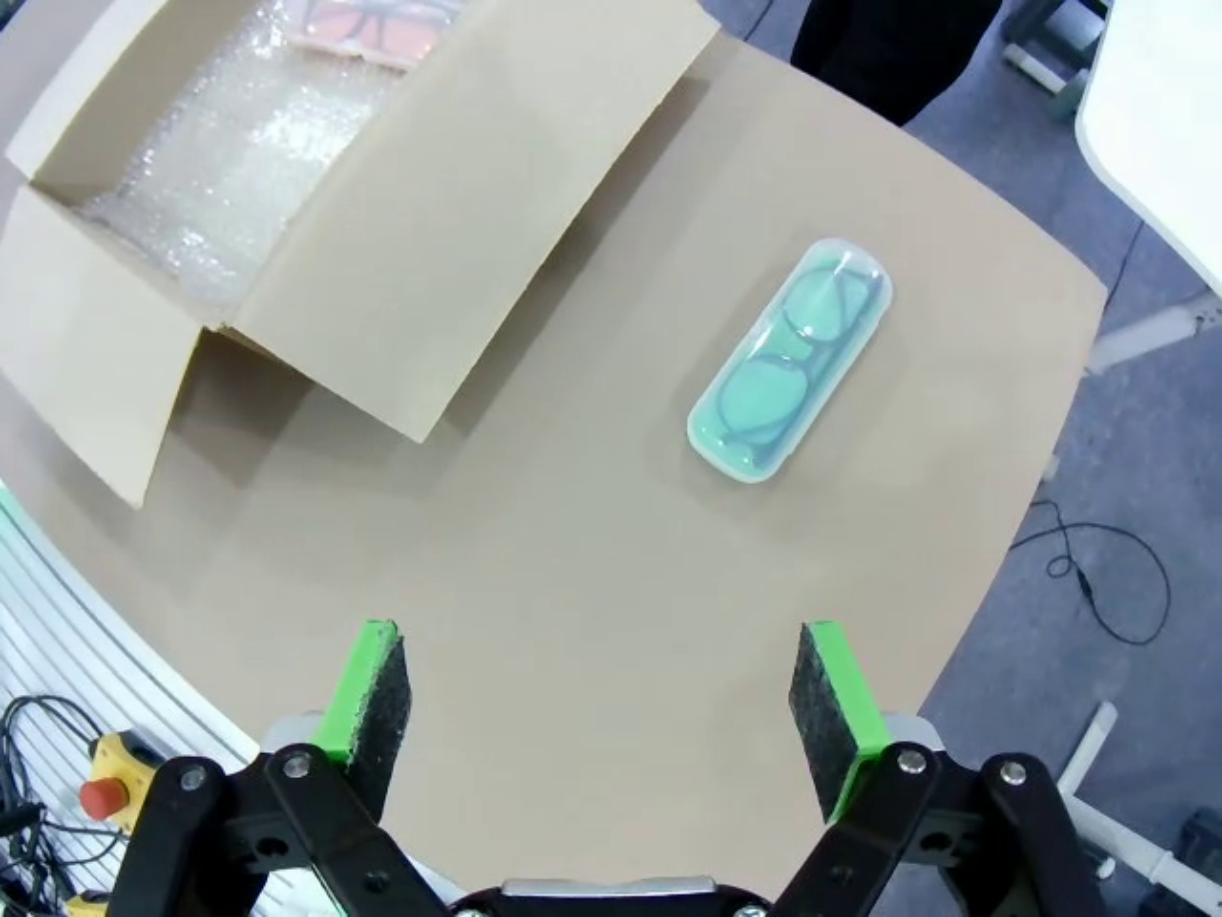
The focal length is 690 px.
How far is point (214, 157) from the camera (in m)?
0.429
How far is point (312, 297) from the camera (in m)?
0.340
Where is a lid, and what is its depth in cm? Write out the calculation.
Position in the image: (793, 356)
Edges: (750, 330), (833, 391)
Apparent size = sqrt((833 - 750)^2 + (391 - 330)^2) = 103 px
True size ≈ 6.2 cm
Distance = focal length * true size / apparent size = 690 * 6.2 / 103 = 41.5 cm
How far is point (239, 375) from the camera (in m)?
0.424
